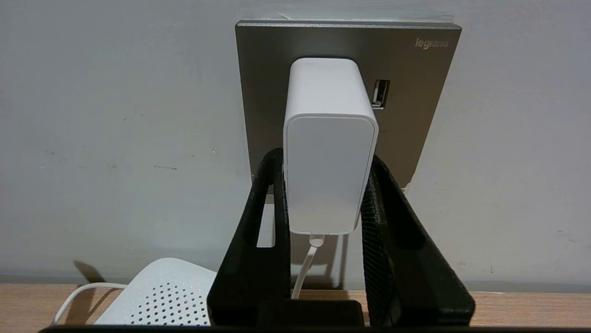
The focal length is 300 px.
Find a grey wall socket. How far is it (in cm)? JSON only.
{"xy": [401, 51], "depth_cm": 12.0}
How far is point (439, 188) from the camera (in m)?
0.18
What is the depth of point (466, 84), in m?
0.14
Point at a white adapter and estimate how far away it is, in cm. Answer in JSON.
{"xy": [331, 124], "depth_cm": 8.8}
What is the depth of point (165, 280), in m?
0.20
